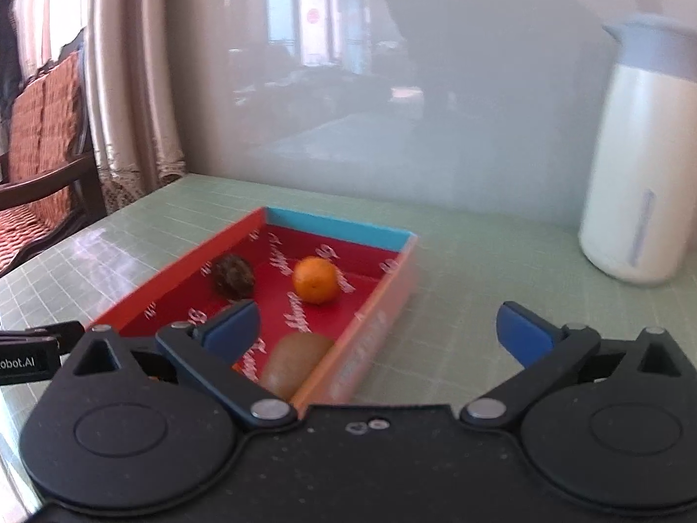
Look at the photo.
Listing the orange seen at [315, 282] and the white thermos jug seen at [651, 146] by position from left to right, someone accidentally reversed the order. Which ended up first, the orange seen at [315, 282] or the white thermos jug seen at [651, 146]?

the white thermos jug

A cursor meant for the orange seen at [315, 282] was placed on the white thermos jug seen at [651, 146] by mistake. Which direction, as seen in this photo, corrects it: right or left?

left

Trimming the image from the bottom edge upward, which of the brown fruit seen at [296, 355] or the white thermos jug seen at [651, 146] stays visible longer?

the white thermos jug

